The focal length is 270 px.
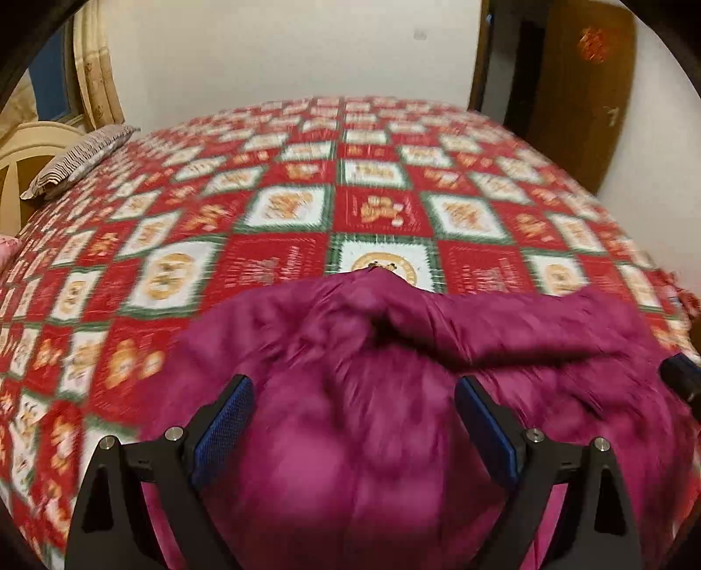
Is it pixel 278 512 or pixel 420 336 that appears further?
pixel 420 336

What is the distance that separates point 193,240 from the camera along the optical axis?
9.18 inches

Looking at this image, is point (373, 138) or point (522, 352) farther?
point (373, 138)

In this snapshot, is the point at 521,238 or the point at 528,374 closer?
the point at 528,374

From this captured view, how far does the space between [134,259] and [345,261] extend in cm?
23.8

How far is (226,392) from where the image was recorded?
91mm

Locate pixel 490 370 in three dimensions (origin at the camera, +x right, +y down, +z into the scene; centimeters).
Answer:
(7.2, 3.6, 12.7)

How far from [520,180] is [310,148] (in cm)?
36.1

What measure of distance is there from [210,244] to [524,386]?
0.273 m

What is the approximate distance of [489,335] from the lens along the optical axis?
0.126 meters

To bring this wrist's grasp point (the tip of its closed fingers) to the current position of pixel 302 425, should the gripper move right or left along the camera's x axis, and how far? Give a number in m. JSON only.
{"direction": "left", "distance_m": 0.021}

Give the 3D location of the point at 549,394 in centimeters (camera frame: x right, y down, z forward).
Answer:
(11.1, 5.3, 11.7)

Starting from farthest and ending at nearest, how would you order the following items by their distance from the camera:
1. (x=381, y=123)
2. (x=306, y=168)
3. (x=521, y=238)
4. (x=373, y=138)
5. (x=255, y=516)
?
(x=381, y=123) → (x=373, y=138) → (x=306, y=168) → (x=521, y=238) → (x=255, y=516)

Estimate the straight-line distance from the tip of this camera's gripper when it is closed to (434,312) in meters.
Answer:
0.050

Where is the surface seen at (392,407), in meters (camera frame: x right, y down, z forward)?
(0.017, 0.046, 0.112)

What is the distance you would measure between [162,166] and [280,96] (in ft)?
4.732

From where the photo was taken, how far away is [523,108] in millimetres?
2233

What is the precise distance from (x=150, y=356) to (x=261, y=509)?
0.460 feet

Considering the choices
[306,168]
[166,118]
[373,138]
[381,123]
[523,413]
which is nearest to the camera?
[523,413]

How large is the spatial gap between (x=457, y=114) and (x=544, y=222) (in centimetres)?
67.1

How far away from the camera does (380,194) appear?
0.286m

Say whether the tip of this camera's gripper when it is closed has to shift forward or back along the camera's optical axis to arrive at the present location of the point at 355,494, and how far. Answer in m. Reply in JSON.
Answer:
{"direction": "back", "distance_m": 0.043}

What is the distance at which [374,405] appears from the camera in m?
0.111

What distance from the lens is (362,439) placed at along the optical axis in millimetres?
101

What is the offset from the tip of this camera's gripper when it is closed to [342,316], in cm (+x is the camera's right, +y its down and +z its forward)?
(-0.6, -2.8, 0.4)

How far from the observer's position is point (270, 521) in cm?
7.8

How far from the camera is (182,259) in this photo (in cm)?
21.6
